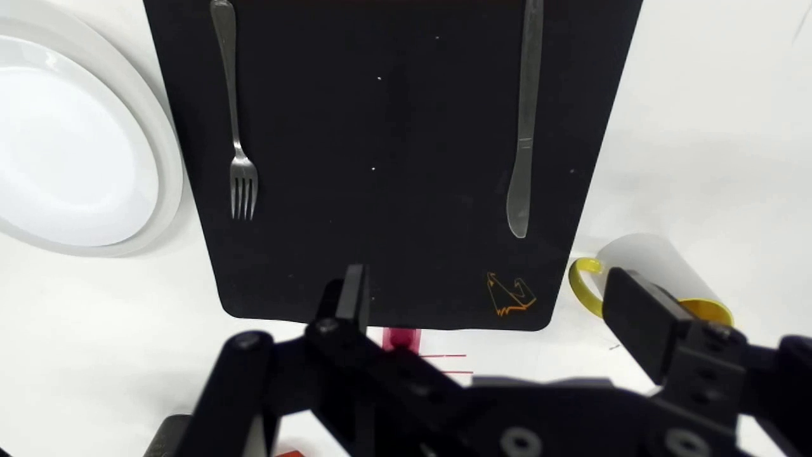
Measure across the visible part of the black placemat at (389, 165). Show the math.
Physical size ≈ 36.8 cm
Edge pixels: (185, 165), (595, 165)
Size in pixels = 595 − 185 = 410 px
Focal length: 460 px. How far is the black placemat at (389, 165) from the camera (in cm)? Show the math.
Depth = focal length × physical size / size in pixels = 460 × 36.8 / 410 = 41.3 cm
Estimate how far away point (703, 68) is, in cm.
36.8
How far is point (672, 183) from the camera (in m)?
0.425
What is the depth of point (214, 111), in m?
0.394
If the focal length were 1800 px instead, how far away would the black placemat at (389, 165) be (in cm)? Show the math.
Depth = focal length × physical size / size in pixels = 1800 × 36.8 / 410 = 161.6 cm
